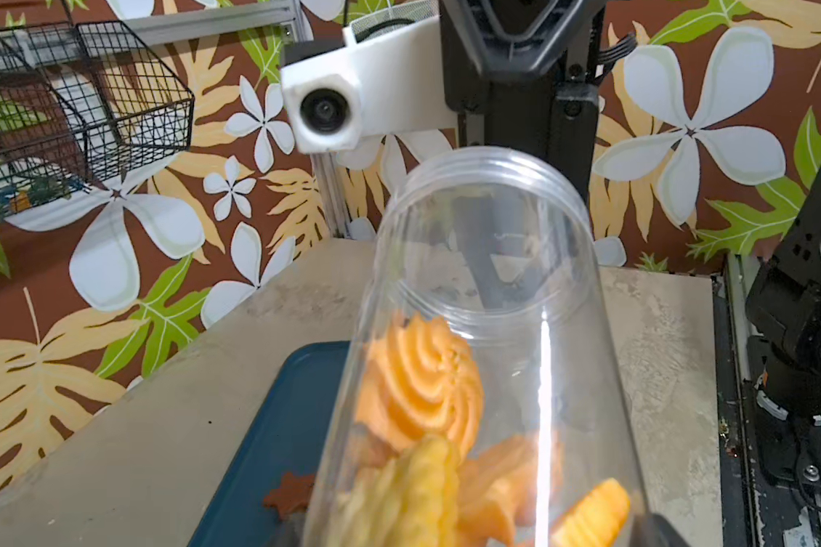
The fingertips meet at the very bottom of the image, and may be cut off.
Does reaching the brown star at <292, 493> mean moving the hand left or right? I'm going with left.
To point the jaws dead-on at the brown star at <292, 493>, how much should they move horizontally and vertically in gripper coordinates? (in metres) The gripper should go 0.170 metres to the left and 0.292 metres down.
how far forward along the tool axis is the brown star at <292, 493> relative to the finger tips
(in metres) About 0.255 metres, forward only.
